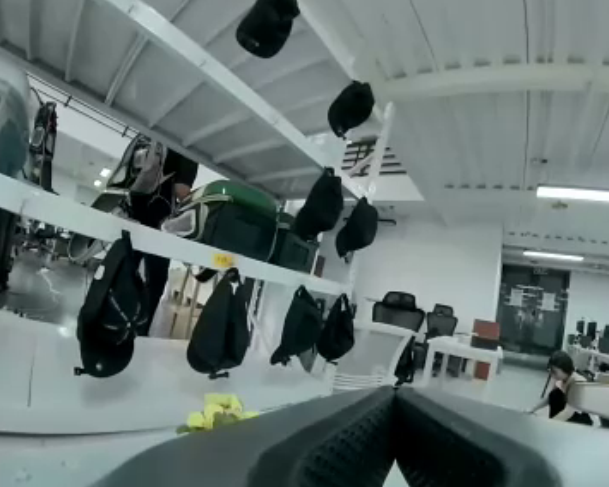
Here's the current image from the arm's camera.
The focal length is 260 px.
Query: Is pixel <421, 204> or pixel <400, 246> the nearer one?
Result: Pixel <421, 204>.
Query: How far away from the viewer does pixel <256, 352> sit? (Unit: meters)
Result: 1.36 metres.
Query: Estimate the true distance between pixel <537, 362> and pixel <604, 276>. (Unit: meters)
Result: 2.27 metres.
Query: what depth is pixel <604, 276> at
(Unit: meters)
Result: 2.76 metres.
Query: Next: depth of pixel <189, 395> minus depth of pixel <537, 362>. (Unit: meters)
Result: -2.47 metres.
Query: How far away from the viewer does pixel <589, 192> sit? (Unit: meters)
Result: 1.57 metres.
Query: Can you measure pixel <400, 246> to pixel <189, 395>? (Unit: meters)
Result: 4.69 metres.
